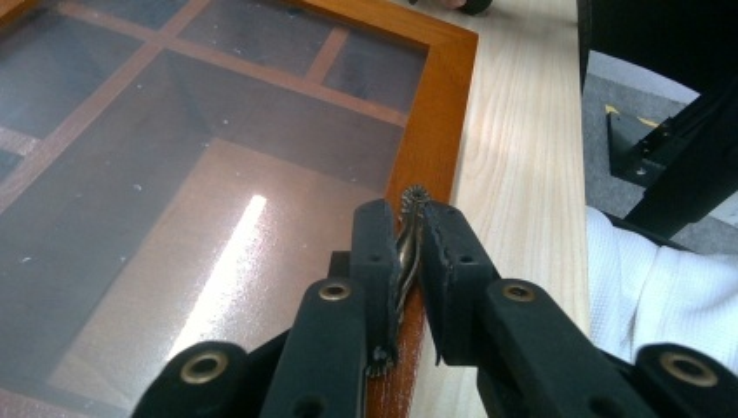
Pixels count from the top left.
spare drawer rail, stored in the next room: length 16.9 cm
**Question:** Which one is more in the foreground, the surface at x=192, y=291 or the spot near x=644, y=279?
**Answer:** the surface at x=192, y=291

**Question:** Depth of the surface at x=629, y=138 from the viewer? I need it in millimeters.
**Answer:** roughly 1350 millimetres

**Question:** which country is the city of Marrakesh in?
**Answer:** Morocco

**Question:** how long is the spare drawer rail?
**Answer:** The spare drawer rail is 16.9 cm long.

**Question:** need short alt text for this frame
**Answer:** A black robot gripper closes on a metal handle on a glass-paned wooden door lying on a table.

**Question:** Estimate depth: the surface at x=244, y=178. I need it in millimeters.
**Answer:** roughly 186 millimetres

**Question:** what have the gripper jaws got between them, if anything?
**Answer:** an ornate metal handle

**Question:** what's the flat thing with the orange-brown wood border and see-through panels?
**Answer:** a wood-framed glass panel

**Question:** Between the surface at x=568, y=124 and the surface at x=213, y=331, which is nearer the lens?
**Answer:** the surface at x=213, y=331

